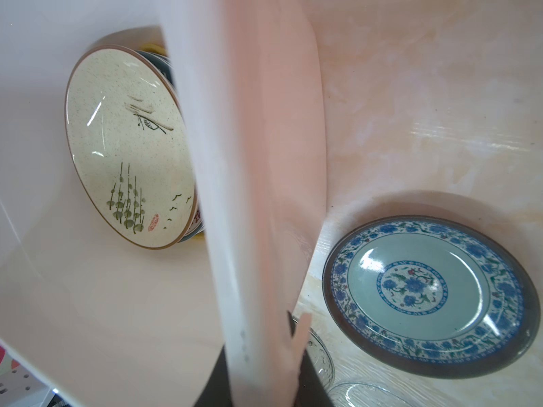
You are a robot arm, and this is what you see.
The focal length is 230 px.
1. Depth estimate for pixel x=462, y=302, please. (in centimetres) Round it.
~21 centimetres
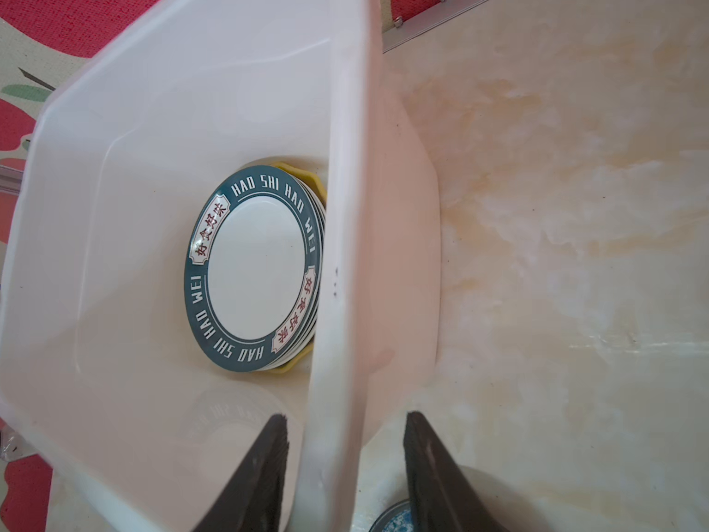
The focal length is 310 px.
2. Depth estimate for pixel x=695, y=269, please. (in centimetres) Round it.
~19 centimetres
